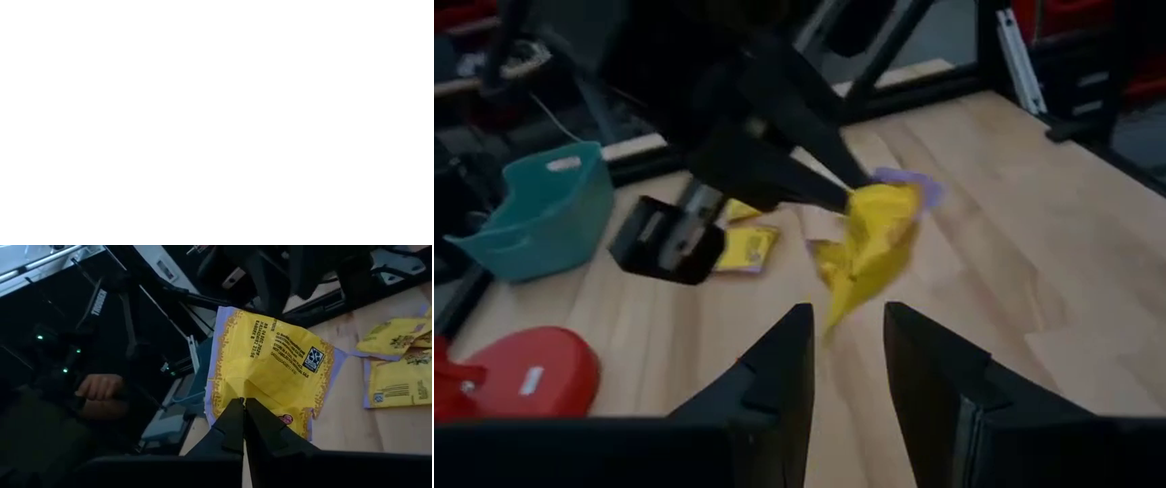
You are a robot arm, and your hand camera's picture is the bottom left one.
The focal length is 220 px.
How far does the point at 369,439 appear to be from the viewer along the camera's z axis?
237 millimetres

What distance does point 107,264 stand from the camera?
2.315 m

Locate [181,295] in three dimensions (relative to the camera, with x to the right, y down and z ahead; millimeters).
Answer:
(-81, -162, 491)

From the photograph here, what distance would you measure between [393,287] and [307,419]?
0.383m

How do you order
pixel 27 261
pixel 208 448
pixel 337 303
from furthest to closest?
pixel 27 261 → pixel 337 303 → pixel 208 448

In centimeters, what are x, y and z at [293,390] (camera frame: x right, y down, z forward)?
(4.0, 1.2, 11.4)

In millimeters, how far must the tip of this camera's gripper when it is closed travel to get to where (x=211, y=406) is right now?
15

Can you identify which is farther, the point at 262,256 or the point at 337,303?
the point at 337,303

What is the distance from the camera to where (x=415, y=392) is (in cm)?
23.0

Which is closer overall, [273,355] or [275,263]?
[273,355]

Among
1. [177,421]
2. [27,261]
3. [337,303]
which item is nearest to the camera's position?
[337,303]

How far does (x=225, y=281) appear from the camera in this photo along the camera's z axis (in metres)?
0.222

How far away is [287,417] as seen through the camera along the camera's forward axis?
0.362ft

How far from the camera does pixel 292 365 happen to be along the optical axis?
0.377 feet

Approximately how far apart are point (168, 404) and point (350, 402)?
2.315 m

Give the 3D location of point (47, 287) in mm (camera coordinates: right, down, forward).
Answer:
(-1417, -669, 1805)

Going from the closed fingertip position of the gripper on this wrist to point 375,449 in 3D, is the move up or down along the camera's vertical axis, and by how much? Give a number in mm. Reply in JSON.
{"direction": "down", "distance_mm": 67}

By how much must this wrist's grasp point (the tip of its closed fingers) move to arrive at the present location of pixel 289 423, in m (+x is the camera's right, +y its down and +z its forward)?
(0.026, 0.009, 0.000)

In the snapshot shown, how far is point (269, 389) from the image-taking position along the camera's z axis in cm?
11.1

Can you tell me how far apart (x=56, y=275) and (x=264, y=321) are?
2.416 meters

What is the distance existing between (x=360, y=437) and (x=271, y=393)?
0.199 meters

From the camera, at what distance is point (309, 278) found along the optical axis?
0.125 m

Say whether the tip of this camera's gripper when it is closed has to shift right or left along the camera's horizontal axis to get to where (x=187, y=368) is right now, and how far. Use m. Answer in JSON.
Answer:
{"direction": "left", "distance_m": 0.110}

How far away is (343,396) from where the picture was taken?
0.293m

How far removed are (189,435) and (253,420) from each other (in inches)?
15.92

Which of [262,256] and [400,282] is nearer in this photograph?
[262,256]

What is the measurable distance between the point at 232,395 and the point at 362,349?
0.981 feet
